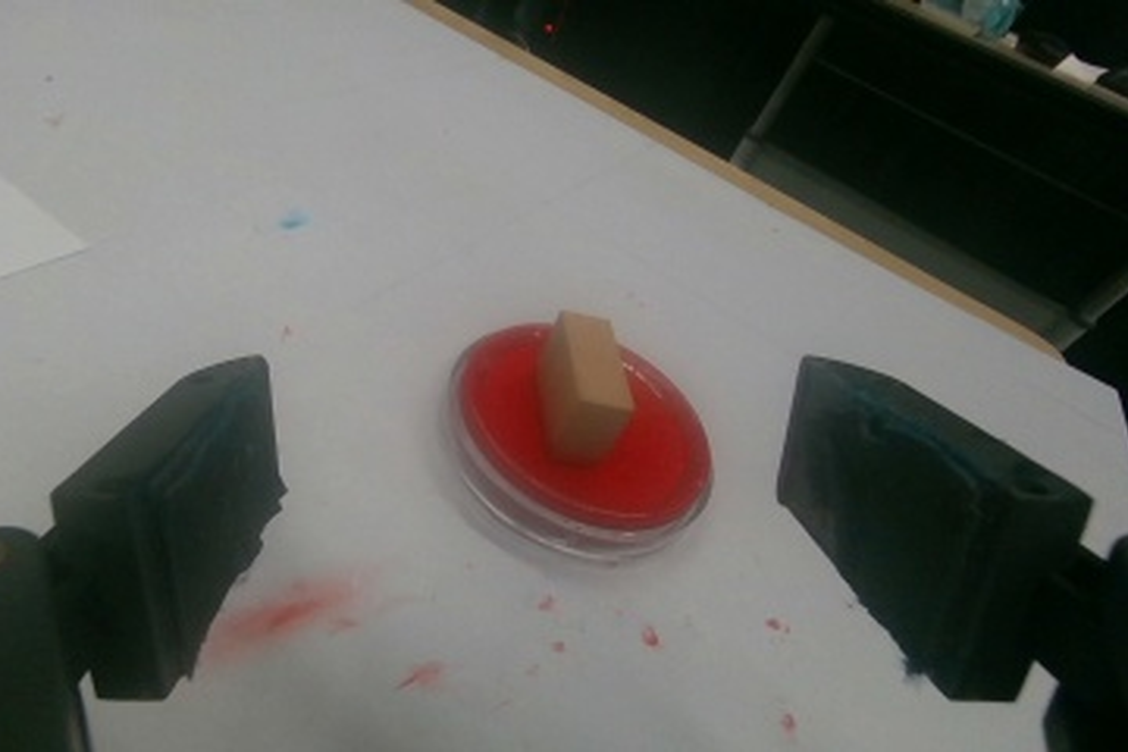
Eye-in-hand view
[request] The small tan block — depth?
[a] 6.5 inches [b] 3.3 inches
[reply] [a] 6.5 inches
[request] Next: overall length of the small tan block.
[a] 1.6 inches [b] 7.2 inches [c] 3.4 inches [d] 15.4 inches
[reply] [a] 1.6 inches
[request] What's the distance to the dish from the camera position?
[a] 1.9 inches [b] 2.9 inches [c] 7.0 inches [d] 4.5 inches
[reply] [c] 7.0 inches
